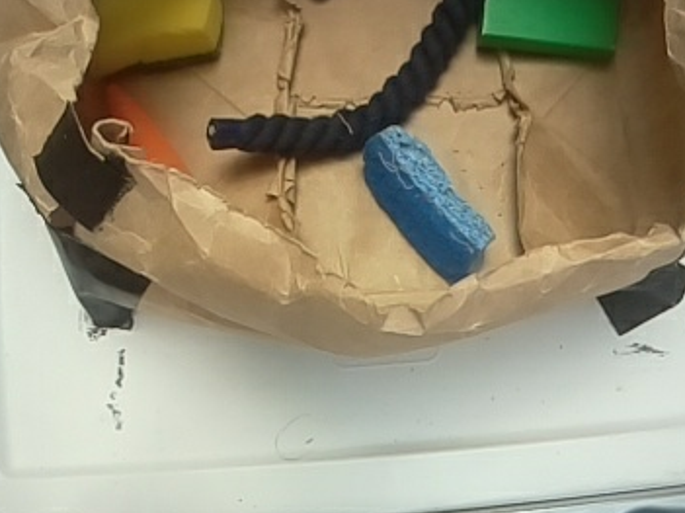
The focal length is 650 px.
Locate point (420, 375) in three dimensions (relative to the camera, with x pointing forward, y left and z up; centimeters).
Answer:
(28.4, -3.5, -5.2)

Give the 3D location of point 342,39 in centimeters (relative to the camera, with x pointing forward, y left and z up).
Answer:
(31.7, 0.0, 10.2)

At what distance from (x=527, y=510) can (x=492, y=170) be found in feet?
0.507

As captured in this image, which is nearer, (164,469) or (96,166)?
(96,166)

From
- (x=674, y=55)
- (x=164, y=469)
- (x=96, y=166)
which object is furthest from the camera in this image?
(x=164, y=469)

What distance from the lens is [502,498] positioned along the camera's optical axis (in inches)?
10.71

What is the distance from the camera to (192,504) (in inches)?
10.72

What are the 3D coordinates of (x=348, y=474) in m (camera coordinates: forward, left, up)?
(0.275, -0.003, -0.095)

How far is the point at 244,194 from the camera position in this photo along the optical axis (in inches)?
11.60

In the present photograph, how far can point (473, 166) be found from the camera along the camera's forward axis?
0.306 m

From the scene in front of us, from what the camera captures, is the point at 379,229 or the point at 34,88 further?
the point at 379,229

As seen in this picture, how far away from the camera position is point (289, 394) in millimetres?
283

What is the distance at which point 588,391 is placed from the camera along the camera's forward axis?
0.282 metres

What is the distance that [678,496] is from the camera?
273mm

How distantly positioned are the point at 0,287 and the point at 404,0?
234 mm

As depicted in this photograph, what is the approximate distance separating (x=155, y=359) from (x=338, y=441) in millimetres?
91

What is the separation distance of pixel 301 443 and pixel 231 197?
0.375 ft

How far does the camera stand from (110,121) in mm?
176

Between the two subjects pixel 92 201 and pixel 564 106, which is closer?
pixel 92 201

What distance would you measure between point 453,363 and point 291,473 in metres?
0.087

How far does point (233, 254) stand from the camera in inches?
6.81

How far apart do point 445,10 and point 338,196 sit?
96 millimetres

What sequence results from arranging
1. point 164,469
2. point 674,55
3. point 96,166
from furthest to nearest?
1. point 164,469
2. point 674,55
3. point 96,166
